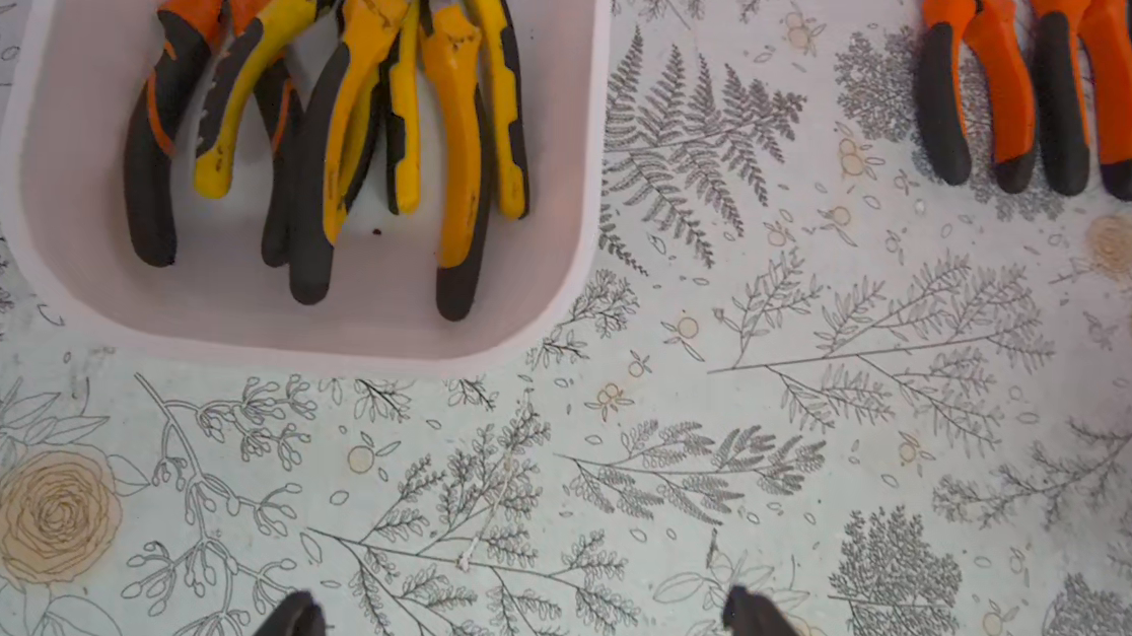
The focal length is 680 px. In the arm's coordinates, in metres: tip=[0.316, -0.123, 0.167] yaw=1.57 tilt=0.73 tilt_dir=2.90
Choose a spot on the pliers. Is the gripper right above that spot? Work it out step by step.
Pliers: pixel (958, 16)
Where the gripper would land: (457, 490)
Error right in the image ≈ 0.214 m
Error up in the image ≈ 0.181 m
Image right, in the arm's axes = (cos(yaw), sin(yaw)) = (cos(1.57), sin(1.57)) = (0.001, 1.000)
Image up, in the arm's axes = (-sin(yaw), cos(yaw)) = (-1.000, 0.001)
Move = error right * image right + error up * image up = 0.214 * (0.001, 1.000) + 0.181 * (-1.000, 0.001) = (-0.181, 0.214) m
Goal = tip + move = (0.316, -0.123) + (-0.181, 0.214) = (0.135, 0.091) m
Distance to move = sqrt((-0.181)^2 + 0.214^2) = 0.280 m
Lined up (within 0.02 m)? 0.280 >= 0.02, so no
